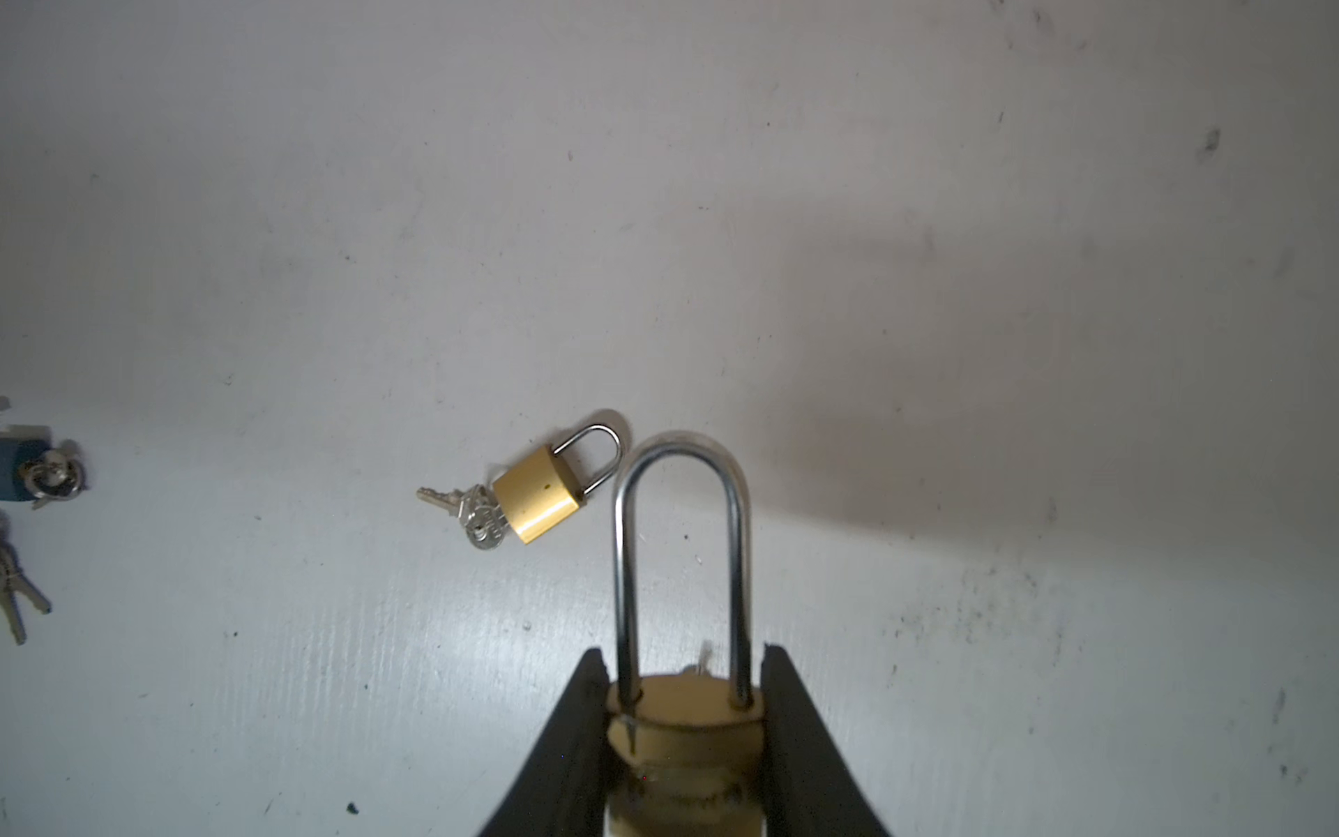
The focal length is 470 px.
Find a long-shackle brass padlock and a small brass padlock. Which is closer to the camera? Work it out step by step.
Long-shackle brass padlock: at (685, 727), depth ≈ 8.0 cm
Small brass padlock: at (532, 498), depth ≈ 16.0 cm
Depths: 8.0 < 16.0
Closer: long-shackle brass padlock
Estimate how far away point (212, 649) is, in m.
0.192
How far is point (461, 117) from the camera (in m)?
0.177
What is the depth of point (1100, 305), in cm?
14.6
